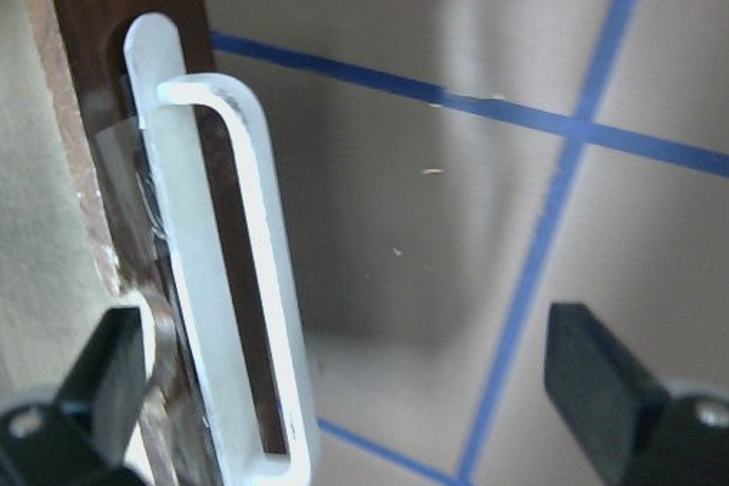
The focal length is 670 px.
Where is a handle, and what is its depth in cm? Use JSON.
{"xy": [257, 475], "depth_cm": 24.8}
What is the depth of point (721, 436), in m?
0.09
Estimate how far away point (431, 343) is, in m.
0.38
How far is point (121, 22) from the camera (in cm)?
20.0
